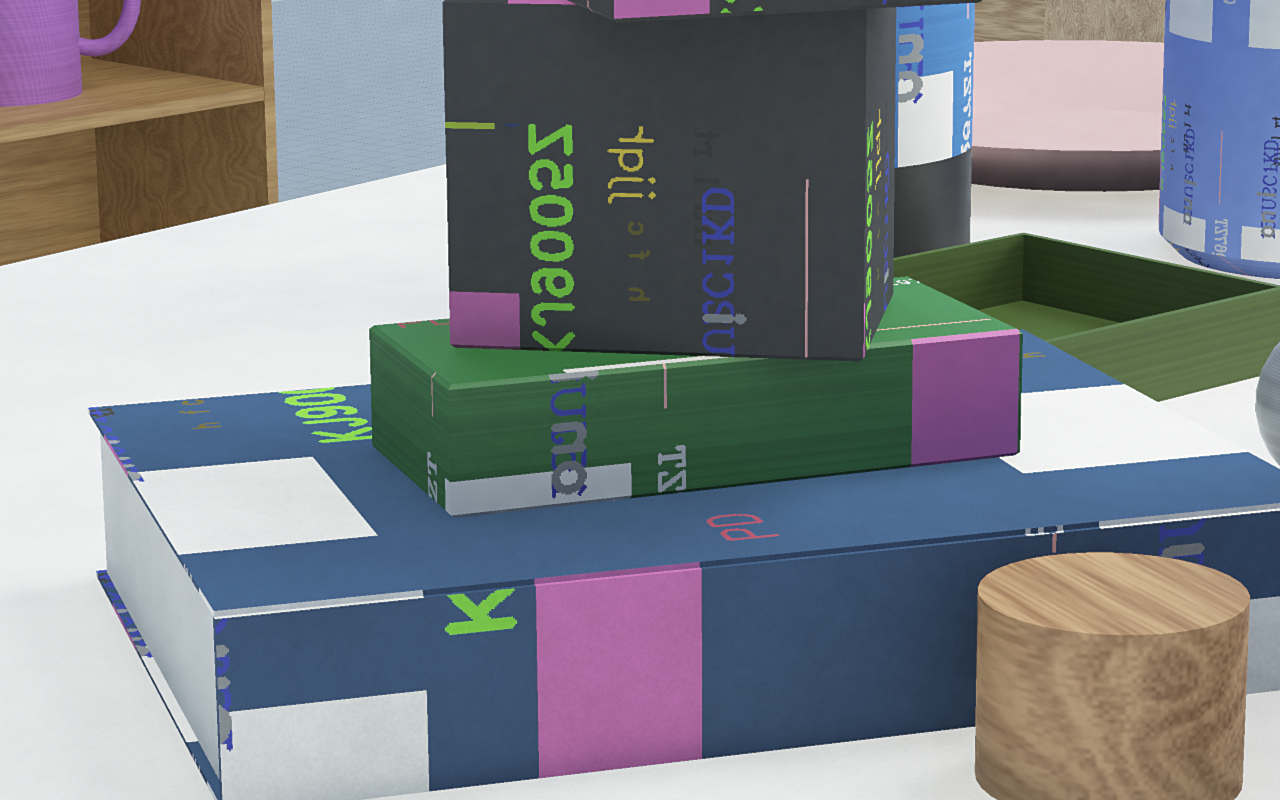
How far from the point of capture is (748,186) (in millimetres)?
599

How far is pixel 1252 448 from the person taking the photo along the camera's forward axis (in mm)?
768

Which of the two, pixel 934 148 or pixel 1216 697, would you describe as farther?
pixel 934 148

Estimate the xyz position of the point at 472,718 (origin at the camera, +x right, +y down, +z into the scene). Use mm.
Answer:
(-28, 53, 564)

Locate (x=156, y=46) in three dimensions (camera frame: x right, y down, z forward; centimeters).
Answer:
(-29.2, -21.4, 205.6)

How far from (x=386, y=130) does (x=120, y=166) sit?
3.17 meters

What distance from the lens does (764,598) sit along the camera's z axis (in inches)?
22.64

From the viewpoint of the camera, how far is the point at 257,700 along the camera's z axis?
0.55 m

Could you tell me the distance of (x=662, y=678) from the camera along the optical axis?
22.56 inches

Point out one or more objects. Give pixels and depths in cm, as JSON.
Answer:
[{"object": "cylinder", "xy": [1110, 679], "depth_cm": 54.2}]

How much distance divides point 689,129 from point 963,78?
0.31 m

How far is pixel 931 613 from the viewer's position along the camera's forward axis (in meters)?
0.58

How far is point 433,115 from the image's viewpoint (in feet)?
17.66

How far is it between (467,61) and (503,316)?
0.152 feet

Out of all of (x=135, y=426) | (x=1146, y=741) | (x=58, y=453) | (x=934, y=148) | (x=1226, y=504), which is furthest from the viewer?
(x=934, y=148)

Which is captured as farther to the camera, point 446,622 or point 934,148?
point 934,148

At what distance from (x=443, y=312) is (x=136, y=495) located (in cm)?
27.9

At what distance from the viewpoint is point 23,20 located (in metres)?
1.92
